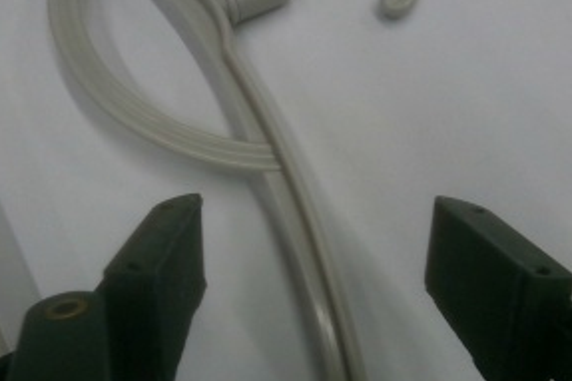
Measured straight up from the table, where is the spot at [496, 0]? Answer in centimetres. It's 0.0 centimeters up.
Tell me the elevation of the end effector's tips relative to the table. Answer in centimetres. The tips are 1.7 centimeters up.
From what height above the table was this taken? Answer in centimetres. It's 12.4 centimeters up.
